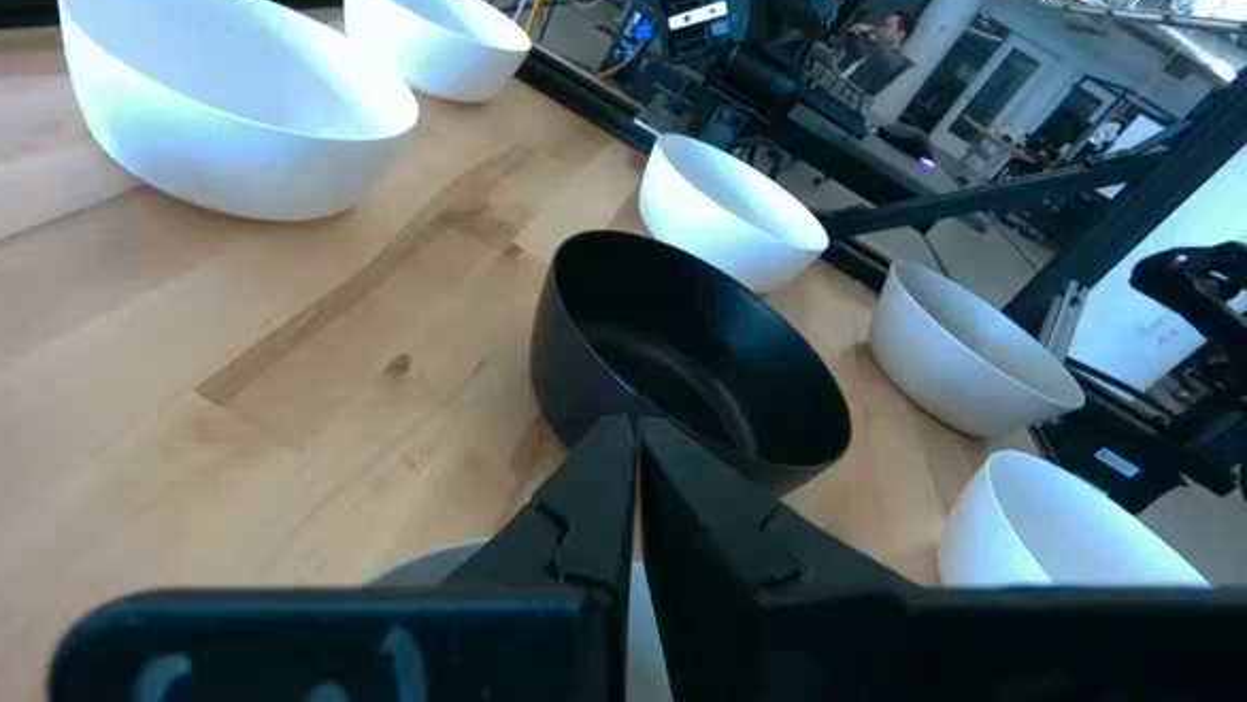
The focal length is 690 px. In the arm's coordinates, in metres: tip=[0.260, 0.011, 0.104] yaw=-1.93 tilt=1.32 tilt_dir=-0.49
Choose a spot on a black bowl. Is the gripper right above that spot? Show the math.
Black bowl: pixel (684, 362)
Going straight down, the gripper lands: below the image
Gap right in the image ≈ 0.124 m
Gap up in the image ≈ 0.231 m
Image right, in the arm's axes = (cos(yaw), sin(yaw)) = (cos(-1.93), sin(-1.93)) = (-0.352, -0.936)
Image up, in the arm's axes = (-sin(yaw), cos(yaw)) = (0.936, -0.352)
Move = gap right · image right + gap up · image up = 0.124 · (-0.352, -0.936) + 0.231 · (0.936, -0.352) = (0.173, -0.197) m
New position = tip + move = (0.260, 0.011) + (0.173, -0.197) = (0.433, -0.186) m
Distance to move = √(0.173² + (-0.197)²) = 0.262 m
Lined up (within 0.02 m)? 0.262 ≥ 0.02, so no
